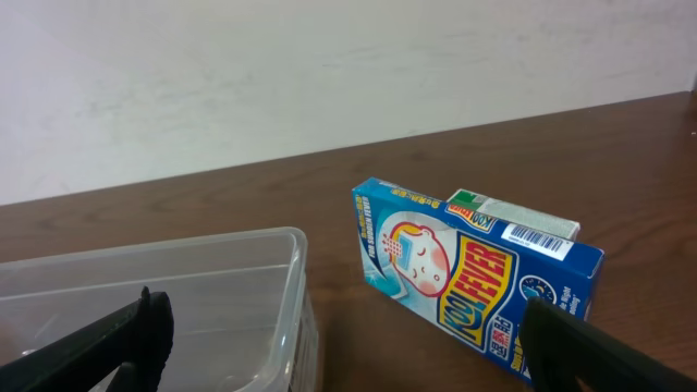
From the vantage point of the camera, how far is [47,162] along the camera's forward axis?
2.059 ft

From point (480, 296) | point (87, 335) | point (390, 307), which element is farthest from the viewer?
point (390, 307)

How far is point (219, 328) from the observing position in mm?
308

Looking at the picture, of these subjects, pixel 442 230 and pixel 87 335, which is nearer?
pixel 87 335

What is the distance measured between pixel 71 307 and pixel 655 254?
1.637 feet

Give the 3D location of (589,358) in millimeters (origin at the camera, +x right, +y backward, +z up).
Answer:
(49, -70, -33)

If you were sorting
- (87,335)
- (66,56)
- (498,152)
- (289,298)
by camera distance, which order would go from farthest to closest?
(66,56)
(498,152)
(289,298)
(87,335)

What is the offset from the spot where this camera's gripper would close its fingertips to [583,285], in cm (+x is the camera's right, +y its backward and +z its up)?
(11.9, -8.0, -1.1)

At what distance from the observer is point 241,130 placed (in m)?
0.59

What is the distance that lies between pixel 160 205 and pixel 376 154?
348 millimetres

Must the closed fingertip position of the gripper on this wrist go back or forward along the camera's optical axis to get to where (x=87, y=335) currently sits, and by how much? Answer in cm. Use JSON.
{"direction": "back", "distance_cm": 2.7}

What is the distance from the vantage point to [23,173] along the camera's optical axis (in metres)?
0.64

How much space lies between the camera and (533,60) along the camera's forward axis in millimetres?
530

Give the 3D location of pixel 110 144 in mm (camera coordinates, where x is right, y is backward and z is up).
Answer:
(-407, -608, 87)

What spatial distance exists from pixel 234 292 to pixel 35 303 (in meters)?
0.17

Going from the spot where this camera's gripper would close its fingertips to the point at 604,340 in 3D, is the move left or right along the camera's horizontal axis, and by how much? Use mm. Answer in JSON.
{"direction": "right", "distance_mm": 52}

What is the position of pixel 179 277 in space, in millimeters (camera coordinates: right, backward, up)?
(-131, -278, -65)

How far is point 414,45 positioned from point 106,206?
0.56 meters

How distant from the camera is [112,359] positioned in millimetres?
73

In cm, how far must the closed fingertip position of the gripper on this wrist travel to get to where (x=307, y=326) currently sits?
17.0

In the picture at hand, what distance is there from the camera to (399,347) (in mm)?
267

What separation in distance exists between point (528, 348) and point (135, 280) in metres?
0.29

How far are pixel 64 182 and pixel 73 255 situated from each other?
0.48 metres

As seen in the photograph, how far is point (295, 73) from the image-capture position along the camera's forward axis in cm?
54.5

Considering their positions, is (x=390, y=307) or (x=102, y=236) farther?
(x=102, y=236)

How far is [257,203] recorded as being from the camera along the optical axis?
1.643 ft

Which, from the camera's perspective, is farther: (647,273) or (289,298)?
(647,273)
